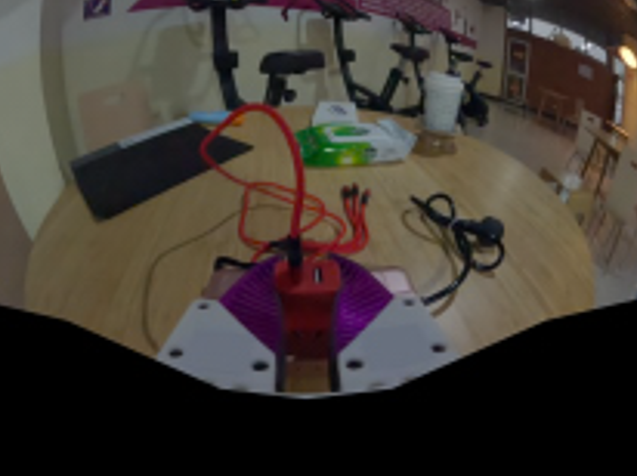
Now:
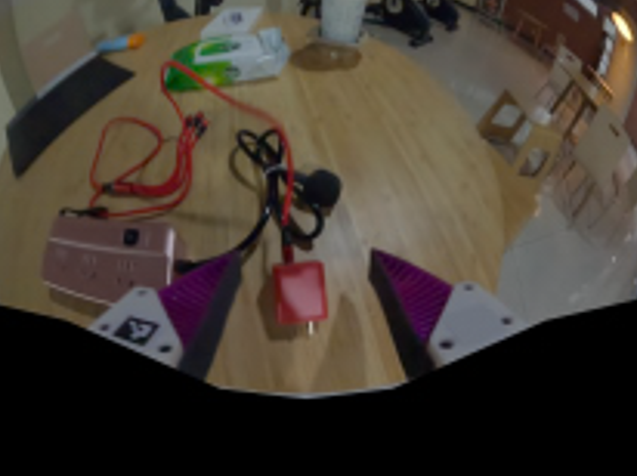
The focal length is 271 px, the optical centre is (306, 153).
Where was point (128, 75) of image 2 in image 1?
[246, 147]
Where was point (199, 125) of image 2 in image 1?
[359, 194]
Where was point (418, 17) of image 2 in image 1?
hidden
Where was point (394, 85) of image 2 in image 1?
[488, 164]
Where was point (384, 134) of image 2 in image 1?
[501, 198]
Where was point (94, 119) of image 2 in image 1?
[219, 179]
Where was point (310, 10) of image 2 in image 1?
hidden
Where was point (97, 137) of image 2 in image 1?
[233, 197]
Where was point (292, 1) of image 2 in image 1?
hidden
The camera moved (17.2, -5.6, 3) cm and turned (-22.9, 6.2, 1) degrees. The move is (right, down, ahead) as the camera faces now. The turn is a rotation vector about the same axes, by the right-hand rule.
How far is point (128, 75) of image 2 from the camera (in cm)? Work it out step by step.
Match in image 1: (246, 147)
Lens distortion: too large to triangulate
Depth by eye ≈ 41.8 cm
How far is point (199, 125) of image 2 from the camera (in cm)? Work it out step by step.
Match in image 1: (359, 194)
Lens distortion: too large to triangulate
Depth by eye ≈ 33.3 cm
